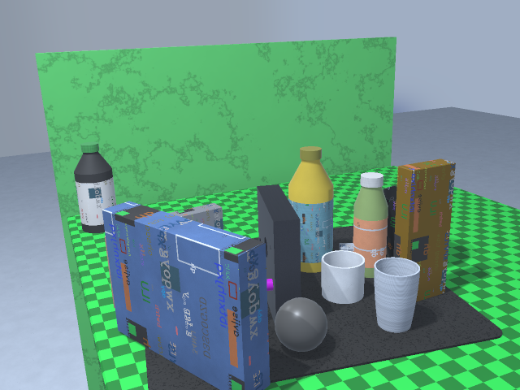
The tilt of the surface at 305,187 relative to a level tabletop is 62 degrees.
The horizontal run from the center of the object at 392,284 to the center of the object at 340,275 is 9.0 cm.
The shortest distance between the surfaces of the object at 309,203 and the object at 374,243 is 3.0 cm.
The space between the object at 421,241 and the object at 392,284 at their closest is 2.0 cm.
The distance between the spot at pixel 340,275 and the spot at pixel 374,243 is 8.8 cm.
